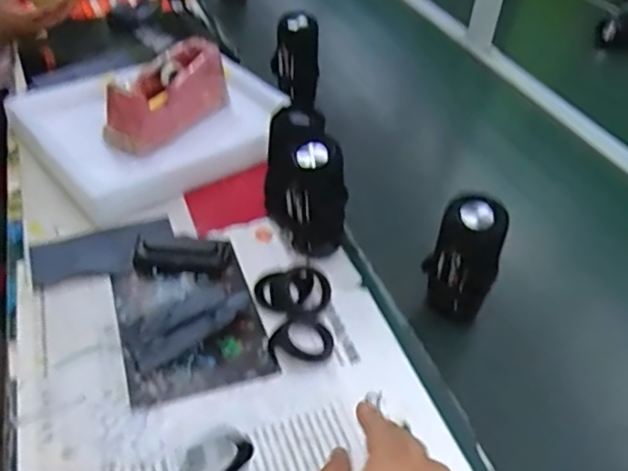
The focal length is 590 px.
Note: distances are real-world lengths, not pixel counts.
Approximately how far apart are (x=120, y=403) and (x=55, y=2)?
0.850m

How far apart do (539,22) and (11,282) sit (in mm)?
1943

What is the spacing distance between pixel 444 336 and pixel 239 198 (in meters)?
0.352

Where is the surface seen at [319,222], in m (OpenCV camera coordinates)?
(0.007, -0.015, 0.676)

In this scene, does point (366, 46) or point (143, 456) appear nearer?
point (143, 456)

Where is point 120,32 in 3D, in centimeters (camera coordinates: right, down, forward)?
(-37.6, -39.6, 116.5)

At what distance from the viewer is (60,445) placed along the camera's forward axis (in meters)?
0.520

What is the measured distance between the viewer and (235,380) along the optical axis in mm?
590

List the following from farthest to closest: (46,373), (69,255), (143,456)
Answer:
1. (69,255)
2. (46,373)
3. (143,456)

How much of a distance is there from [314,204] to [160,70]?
354mm

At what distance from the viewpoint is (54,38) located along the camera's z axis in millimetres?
1232

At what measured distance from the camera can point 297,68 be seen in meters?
0.985

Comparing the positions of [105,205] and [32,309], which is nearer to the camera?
[32,309]

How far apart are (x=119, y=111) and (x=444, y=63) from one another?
712mm

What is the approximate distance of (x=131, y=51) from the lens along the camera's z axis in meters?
1.136

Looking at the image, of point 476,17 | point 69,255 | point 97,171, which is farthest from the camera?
point 476,17

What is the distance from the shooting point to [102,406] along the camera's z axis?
54.9 centimetres

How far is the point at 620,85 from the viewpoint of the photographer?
4.623 feet

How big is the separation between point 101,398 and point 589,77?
4.408 ft

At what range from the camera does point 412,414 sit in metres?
0.563

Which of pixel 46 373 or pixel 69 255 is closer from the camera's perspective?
pixel 46 373

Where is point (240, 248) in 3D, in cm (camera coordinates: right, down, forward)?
(-9.1, 1.6, 73.8)

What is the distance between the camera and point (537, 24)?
2.039m
